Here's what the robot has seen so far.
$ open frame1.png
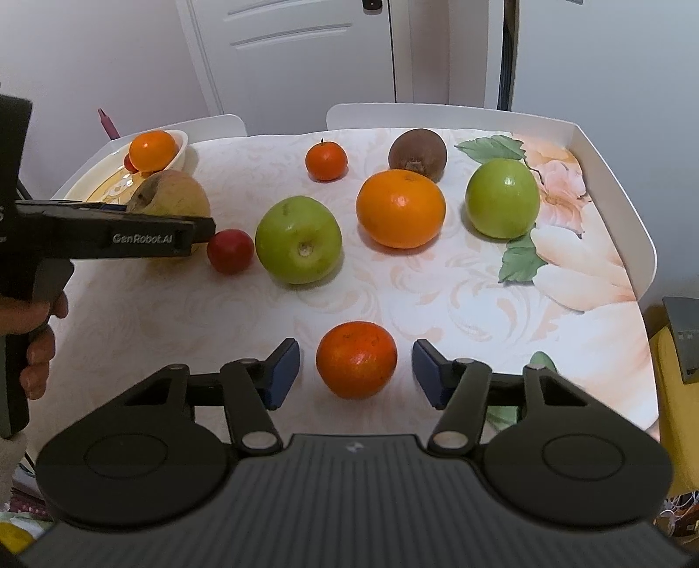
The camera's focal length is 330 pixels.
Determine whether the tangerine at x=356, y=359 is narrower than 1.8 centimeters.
No
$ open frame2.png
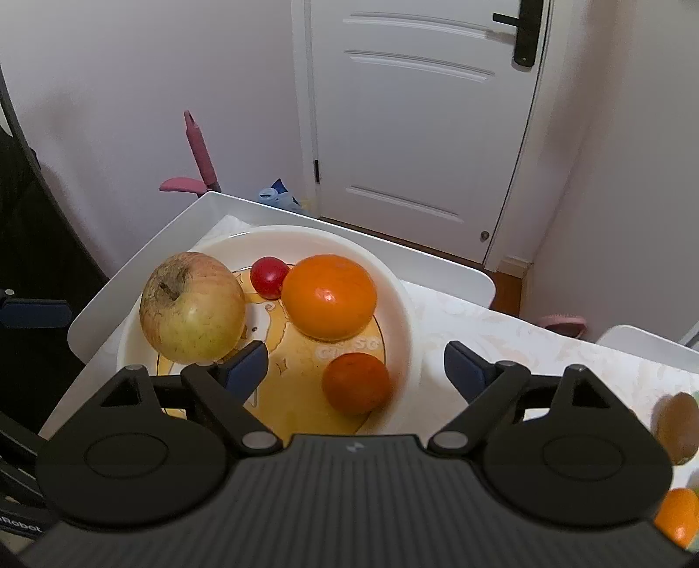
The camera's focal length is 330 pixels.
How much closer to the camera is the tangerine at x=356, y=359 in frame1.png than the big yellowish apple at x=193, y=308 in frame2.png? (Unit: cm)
3.3 centimeters
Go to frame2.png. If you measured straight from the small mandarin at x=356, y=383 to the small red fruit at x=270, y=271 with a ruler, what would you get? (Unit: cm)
10.6 centimeters
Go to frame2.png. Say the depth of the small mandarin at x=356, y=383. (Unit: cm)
16.5 centimeters
